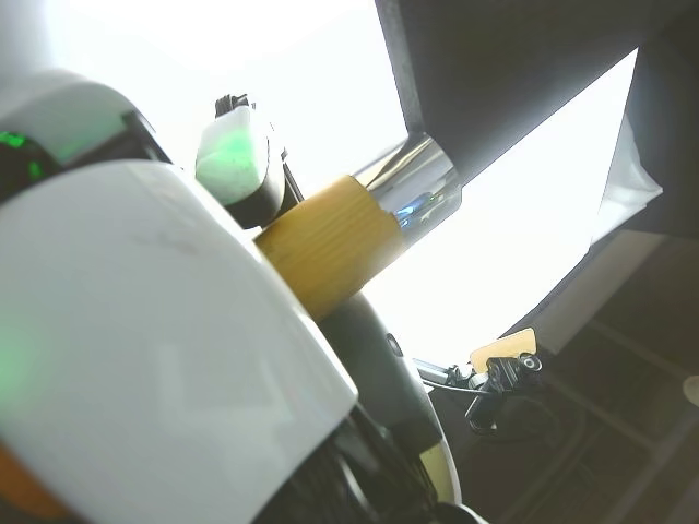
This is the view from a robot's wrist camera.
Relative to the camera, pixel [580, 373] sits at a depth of 197 cm.
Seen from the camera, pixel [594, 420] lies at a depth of 189 cm.
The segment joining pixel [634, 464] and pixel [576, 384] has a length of 44 cm.
